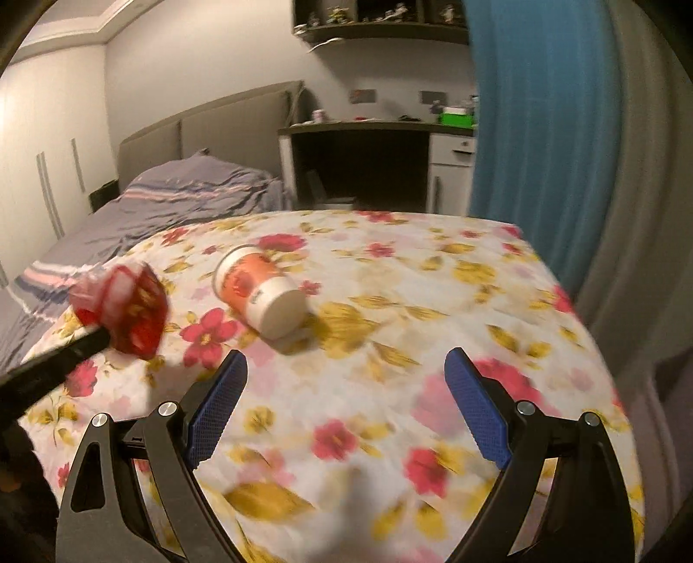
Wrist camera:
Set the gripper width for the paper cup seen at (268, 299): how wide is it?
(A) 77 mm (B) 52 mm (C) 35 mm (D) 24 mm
B

